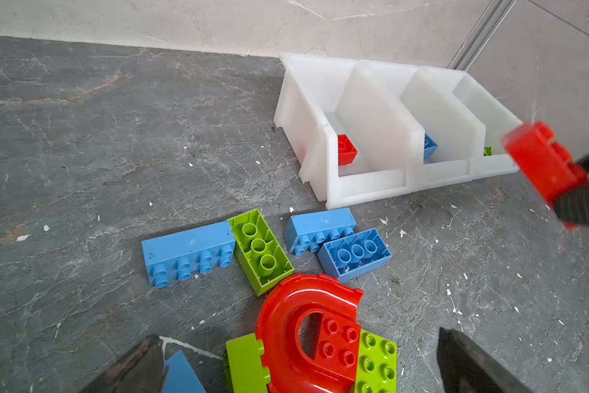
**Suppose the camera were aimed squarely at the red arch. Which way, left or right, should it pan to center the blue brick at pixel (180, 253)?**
left

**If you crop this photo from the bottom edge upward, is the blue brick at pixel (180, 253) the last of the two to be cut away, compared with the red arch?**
yes

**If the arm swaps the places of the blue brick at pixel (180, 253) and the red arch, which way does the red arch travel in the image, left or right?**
left

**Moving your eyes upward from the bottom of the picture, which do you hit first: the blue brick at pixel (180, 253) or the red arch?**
the red arch

